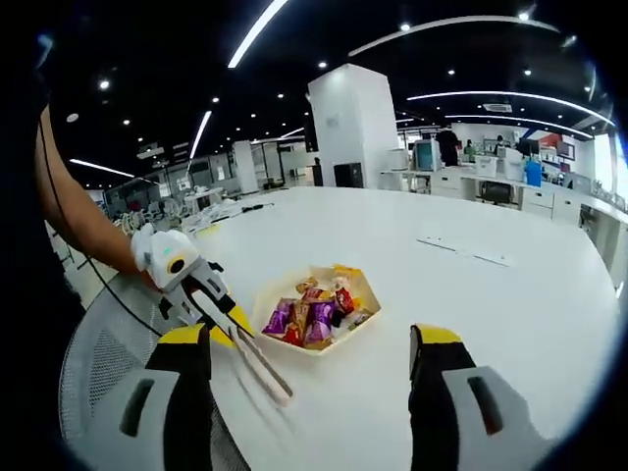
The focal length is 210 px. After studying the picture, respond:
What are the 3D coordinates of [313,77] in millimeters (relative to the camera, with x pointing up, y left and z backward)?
(3014, -35, -3045)

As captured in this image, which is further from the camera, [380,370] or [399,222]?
[399,222]

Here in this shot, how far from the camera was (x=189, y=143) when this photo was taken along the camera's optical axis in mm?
5020

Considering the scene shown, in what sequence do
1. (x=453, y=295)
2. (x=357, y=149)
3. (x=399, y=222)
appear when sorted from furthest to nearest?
1. (x=357, y=149)
2. (x=399, y=222)
3. (x=453, y=295)

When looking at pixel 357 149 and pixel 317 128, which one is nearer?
pixel 357 149

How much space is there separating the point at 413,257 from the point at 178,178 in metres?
7.039

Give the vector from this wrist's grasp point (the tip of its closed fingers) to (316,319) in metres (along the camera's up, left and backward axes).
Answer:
(-0.060, 0.005, -0.148)

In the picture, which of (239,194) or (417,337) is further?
(239,194)

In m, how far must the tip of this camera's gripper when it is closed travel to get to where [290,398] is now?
0.152

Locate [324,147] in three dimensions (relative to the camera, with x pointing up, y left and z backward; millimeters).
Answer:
(1540, -217, -3329)

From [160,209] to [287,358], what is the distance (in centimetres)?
714.6

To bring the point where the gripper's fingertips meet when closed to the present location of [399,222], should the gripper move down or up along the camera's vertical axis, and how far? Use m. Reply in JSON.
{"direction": "up", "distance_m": 0.108}

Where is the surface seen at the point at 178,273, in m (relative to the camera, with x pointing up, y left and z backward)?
(-0.046, 0.171, -0.223)

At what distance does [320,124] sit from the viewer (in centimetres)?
318.9

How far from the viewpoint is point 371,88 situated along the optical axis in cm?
256.8

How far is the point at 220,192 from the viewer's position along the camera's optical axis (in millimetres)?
5426

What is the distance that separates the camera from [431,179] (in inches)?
80.80

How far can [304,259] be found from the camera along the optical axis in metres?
0.527

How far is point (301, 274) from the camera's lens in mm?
413

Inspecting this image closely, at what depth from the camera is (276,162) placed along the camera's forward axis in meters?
5.793

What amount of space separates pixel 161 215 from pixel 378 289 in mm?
7096

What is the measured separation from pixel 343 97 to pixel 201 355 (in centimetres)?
338.0

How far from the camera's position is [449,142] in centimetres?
329.2

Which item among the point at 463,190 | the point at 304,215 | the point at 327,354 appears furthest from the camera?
the point at 463,190

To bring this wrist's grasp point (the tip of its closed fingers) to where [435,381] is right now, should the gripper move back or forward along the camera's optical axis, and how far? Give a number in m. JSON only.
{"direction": "back", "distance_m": 0.075}

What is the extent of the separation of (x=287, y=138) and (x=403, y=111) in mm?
3567
